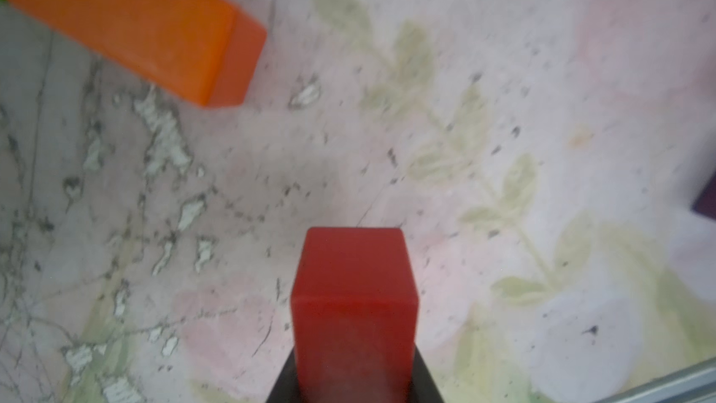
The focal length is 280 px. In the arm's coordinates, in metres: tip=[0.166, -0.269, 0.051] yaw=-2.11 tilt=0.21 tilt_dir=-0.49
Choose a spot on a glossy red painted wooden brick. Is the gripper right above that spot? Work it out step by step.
Glossy red painted wooden brick: at (353, 297)
Going straight down, the gripper lands at: (354, 355)
Offset right in the picture ~ 0.001 m
Offset up in the picture ~ 0.038 m
Picture right, in the arm's axes = (cos(yaw), sin(yaw)) = (cos(-2.11), sin(-2.11)) = (-0.513, -0.858)
Picture up, in the arm's axes = (-sin(yaw), cos(yaw)) = (0.858, -0.513)
Move = offset right * picture right + offset up * picture up = 0.001 * (-0.513, -0.858) + 0.038 * (0.858, -0.513) = (0.032, -0.020) m
Target = tip + move = (0.166, -0.269) + (0.032, -0.020) = (0.198, -0.289) m
Distance to move = sqrt(0.032**2 + (-0.020)**2) = 0.038 m
Lined up (within 0.02 m)? 0.038 >= 0.02, so no
